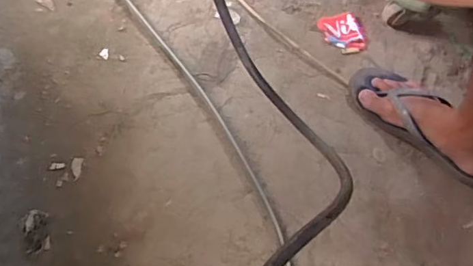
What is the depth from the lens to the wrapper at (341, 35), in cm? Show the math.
Opposite edges: (318, 30), (364, 30)
Physical size parallel to the image plane ≈ 9.7 cm
Size in the image = 364 - 318 = 46 px
Focal length ≈ 480 px
Distance = focal length × physical size / size in the image = 480 × 9.7 / 46 = 101.2 cm
